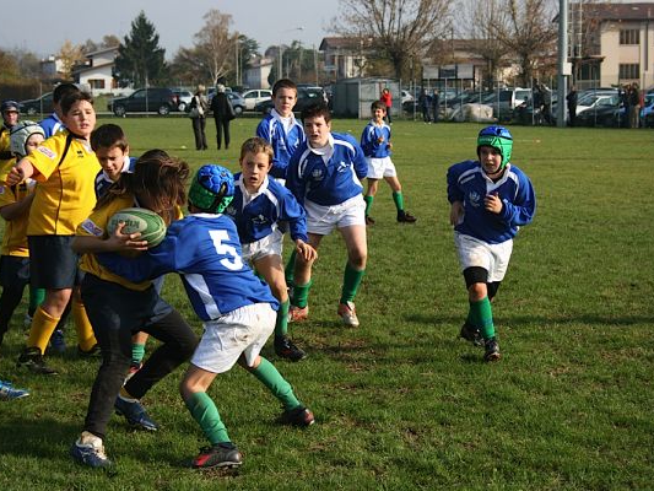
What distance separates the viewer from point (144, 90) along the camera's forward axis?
55.6m

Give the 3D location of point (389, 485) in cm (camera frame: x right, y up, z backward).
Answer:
(31, -121, -431)

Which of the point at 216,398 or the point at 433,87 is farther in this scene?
the point at 433,87

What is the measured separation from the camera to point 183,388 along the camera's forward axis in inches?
177

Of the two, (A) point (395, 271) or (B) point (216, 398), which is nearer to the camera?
(B) point (216, 398)

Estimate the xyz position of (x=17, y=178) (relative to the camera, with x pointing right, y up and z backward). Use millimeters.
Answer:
(-1928, 417, -5365)

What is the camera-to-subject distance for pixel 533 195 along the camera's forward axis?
640 cm

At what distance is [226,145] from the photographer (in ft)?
88.7

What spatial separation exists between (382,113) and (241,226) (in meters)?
7.46

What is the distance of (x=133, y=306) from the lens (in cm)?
474

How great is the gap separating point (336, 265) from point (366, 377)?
4079 millimetres

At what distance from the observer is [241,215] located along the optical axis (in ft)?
20.9

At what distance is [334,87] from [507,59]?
2524 cm

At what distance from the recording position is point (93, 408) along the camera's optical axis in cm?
461

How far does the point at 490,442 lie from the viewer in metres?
4.85

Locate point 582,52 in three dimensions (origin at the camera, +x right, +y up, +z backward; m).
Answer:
(19.87, 15.05, -66.78)

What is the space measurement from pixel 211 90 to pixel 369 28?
14.3 meters

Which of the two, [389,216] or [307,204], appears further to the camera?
[389,216]

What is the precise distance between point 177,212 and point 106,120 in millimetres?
46761

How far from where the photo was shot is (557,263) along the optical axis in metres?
9.82

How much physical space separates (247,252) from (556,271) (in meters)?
4.22

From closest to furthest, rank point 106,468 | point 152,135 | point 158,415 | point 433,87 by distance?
point 106,468, point 158,415, point 152,135, point 433,87

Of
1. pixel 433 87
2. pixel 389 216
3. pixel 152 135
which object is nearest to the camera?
pixel 389 216
